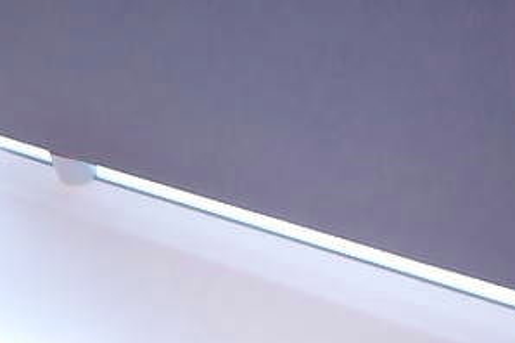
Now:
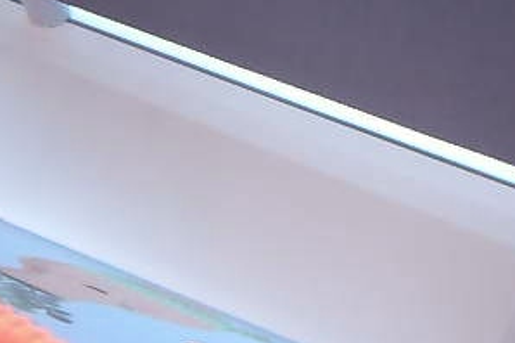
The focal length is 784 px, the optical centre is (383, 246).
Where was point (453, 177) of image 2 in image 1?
[448, 300]
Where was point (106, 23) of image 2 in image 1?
[130, 179]
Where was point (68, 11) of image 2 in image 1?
[95, 170]
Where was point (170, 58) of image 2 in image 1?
[187, 207]
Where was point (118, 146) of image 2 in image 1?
[144, 289]
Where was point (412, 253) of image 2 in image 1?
out of view
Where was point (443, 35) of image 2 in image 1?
[431, 179]
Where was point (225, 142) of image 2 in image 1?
[240, 280]
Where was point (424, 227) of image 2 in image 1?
out of view
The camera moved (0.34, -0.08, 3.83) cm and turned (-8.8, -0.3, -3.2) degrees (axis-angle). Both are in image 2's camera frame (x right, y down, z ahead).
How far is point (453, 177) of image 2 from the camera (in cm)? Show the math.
Match in image 1: (448, 300)
Lens distortion: small
Without the rotation = (448, 300) rotated by (8.8, 0.3, 3.2) degrees = (452, 183)
Disparity in y = 183 - 177 = 6 px, too small to triangulate
Depth ~ 37.0 cm
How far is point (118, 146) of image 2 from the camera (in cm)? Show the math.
Match in image 1: (144, 289)
Lens distortion: small
Without the rotation = (144, 289) rotated by (8.8, 0.3, 3.2) degrees = (149, 155)
Disparity in x = 149 - 118 = 31 px
Pixels from centre = 149 - 383 = -234 px
Depth = (focal length * move right - pixels from centre * move ahead) / disparity = (784 * 0.34 - (-234) * 3.83) / 31 = (266.56 - (-896.22)) / 31 = 1162.78 / 31 = 37.5 cm
